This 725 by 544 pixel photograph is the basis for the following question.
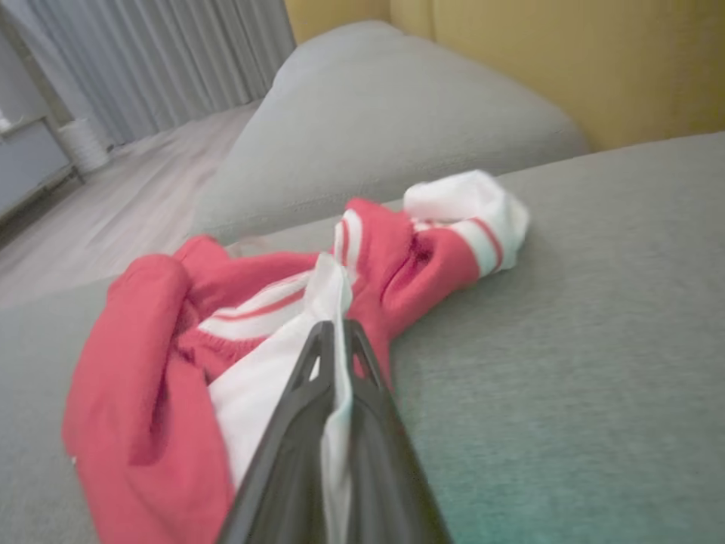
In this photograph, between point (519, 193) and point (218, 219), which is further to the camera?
point (218, 219)

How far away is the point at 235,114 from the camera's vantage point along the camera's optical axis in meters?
3.02

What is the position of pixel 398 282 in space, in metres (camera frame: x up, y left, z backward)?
(-0.005, -0.017, -0.185)

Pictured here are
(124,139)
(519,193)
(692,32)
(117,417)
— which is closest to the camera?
(117,417)

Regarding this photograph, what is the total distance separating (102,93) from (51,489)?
407.2cm

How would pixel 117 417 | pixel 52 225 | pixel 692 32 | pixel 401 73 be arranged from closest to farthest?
1. pixel 117 417
2. pixel 692 32
3. pixel 401 73
4. pixel 52 225

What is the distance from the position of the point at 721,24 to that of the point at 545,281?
37.3 cm

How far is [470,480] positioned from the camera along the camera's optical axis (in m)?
0.13

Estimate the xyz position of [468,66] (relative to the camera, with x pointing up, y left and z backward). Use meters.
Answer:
(0.368, -0.189, -0.711)

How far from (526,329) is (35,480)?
0.822ft

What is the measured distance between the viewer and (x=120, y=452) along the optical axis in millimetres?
129

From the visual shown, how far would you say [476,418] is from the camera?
14.4 cm

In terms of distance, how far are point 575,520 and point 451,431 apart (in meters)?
0.05

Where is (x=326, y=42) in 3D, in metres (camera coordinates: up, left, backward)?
(0.966, 0.154, -1.632)

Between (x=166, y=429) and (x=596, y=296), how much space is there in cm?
19.9

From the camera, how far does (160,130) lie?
3404 millimetres

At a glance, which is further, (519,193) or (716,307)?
(519,193)

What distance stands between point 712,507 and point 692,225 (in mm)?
159

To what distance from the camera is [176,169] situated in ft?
7.03

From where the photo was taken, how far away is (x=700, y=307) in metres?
0.17

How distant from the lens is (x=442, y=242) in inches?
7.13

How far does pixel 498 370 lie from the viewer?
159 mm

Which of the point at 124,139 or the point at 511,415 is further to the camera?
the point at 124,139
